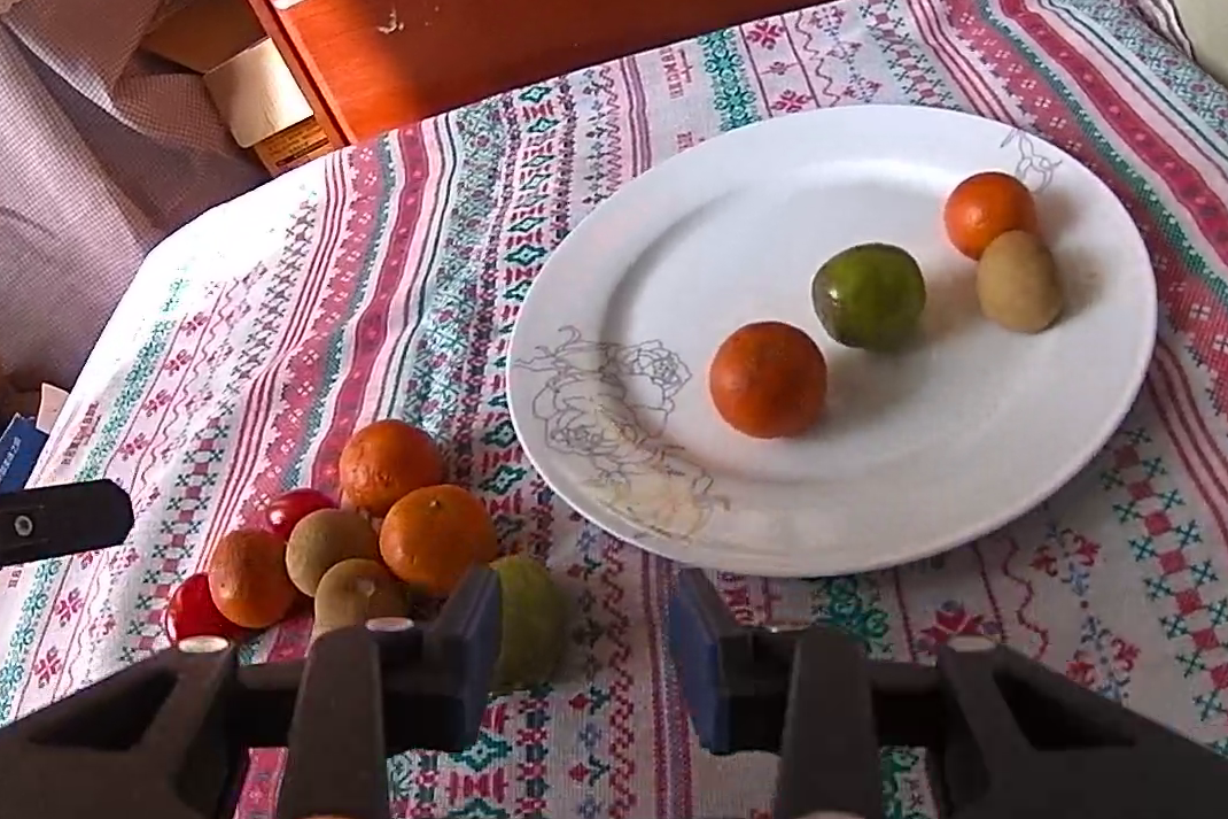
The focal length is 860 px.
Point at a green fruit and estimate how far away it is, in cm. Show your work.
Location: (533, 620)
Edge pixels: (531, 557), (531, 690)
Span in the image = 690 - 557 = 133 px
Real span ≈ 3.3 cm
Distance from the camera = focal length × real span / span in the image = 860 × 3.3 / 133 = 21.3 cm
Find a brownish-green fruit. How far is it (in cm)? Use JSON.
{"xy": [1020, 281], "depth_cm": 20.7}
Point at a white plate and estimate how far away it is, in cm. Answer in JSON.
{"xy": [659, 259], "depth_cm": 29.6}
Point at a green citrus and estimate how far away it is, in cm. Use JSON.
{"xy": [868, 295], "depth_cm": 21.8}
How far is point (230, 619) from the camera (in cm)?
24.0
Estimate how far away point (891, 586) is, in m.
0.187
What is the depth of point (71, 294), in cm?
59.4
